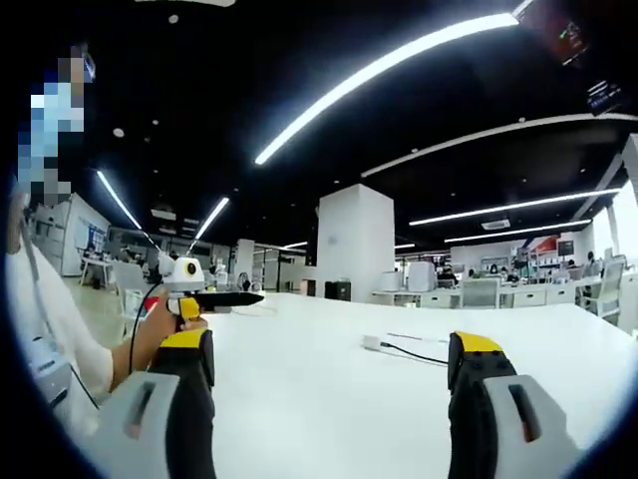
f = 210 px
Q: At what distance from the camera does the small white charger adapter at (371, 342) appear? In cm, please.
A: Depth: 46.0 centimeters.
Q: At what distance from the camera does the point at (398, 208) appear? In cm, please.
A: Depth: 466.3 centimeters.
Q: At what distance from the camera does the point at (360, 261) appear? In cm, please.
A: Depth: 328.4 centimeters.
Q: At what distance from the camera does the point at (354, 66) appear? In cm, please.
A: Depth: 150.1 centimeters.
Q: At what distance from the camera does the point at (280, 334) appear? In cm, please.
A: Depth: 56.8 centimeters.
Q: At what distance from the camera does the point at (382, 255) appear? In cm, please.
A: Depth: 369.7 centimeters.
